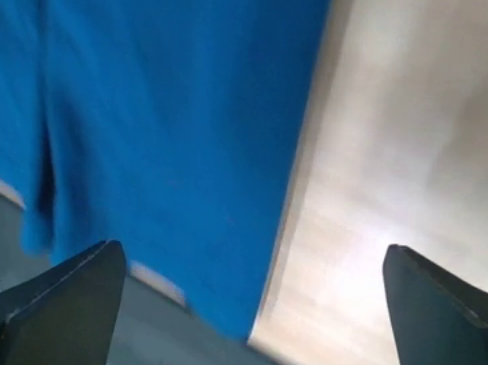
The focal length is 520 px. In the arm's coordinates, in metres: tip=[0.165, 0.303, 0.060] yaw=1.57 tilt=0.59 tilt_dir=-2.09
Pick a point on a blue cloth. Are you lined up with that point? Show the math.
Blue cloth: at (112, 27)
Spot straight below the gripper: (321, 174)
Error right in the picture ≈ -0.083 m
Error up in the picture ≈ 0.041 m
Picture right, in the arm's axes = (cos(yaw), sin(yaw)) = (cos(1.57), sin(1.57)) = (0.001, 1.000)
Picture up, in the arm's axes = (-sin(yaw), cos(yaw)) = (-1.000, 0.001)
Move = error right × picture right + error up × picture up = -0.083 × (0.001, 1.000) + 0.041 × (-1.000, 0.001) = (-0.041, -0.083) m
New position = tip + move = (0.165, 0.303) + (-0.041, -0.083) = (0.124, 0.220) m
Distance to move = √((-0.041)² + (-0.083)²) = 0.093 m
Lined up (within 0.02 m)? 0.093 ≥ 0.02, so no
